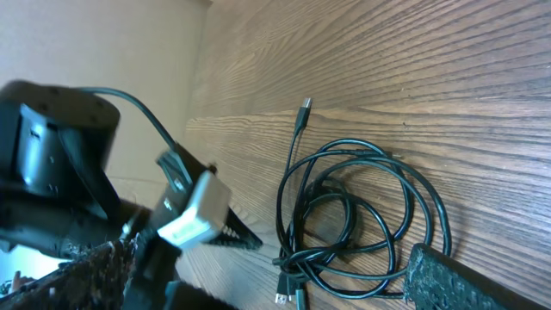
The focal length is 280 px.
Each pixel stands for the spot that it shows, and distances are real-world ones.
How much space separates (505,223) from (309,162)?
0.17 m

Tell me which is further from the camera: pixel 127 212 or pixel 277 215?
pixel 277 215

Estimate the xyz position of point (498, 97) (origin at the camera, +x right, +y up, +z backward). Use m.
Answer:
(0.145, 0.036, -0.178)

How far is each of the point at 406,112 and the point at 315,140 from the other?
0.12 meters

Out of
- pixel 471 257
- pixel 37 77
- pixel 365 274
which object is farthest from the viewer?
pixel 37 77

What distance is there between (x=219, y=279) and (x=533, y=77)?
1.657 ft

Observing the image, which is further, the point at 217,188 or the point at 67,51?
the point at 67,51

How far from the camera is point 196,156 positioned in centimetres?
75.6

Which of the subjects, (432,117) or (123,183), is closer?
(432,117)

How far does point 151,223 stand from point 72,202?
58 mm

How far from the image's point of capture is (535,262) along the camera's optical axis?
15.2 cm

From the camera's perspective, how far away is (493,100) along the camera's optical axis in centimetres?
18.1

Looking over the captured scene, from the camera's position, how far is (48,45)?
2.516 feet

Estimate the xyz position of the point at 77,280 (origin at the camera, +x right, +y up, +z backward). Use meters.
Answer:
(-0.048, -0.031, -0.068)

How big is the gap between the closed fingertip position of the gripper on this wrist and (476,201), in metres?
0.16

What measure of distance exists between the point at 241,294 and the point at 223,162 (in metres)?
0.25

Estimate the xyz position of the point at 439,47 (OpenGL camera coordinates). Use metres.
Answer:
(0.131, 0.083, -0.218)

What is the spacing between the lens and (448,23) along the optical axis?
21.5 centimetres

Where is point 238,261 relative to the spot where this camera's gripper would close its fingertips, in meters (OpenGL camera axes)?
(-0.055, -0.139, -0.356)

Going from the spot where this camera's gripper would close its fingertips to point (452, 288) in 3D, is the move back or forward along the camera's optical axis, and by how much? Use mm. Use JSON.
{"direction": "back", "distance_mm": 22}

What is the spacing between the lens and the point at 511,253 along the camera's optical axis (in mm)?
162

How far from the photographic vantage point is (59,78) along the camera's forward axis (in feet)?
2.56

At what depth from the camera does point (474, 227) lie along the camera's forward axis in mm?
179

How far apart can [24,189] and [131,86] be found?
0.77m

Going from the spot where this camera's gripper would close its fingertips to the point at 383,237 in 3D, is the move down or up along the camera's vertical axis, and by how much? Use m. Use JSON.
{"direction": "down", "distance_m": 0.036}

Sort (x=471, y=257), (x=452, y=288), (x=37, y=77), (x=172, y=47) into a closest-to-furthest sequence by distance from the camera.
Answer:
(x=452, y=288)
(x=471, y=257)
(x=37, y=77)
(x=172, y=47)

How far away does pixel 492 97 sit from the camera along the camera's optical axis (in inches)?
7.15
